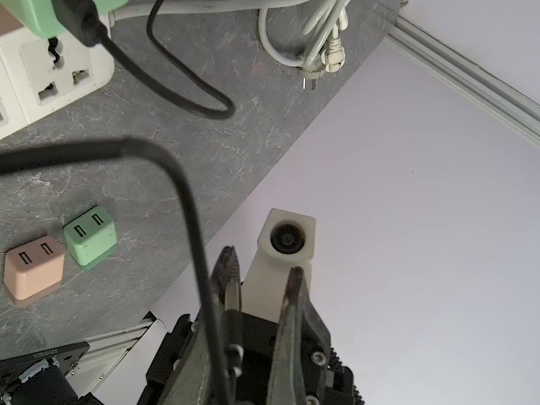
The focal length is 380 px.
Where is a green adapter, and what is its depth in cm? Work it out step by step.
Position in the image: (91, 238)
Endpoints: (79, 216), (105, 258)
Size in pixels = √((105 - 79)² + (258 - 216)²) = 49 px
True size ≈ 4.6 cm
Distance = focal length × true size / size in pixels = 380 × 4.6 / 49 = 35.7 cm
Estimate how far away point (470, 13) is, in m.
0.59
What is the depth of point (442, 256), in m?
0.66
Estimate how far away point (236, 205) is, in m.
0.67
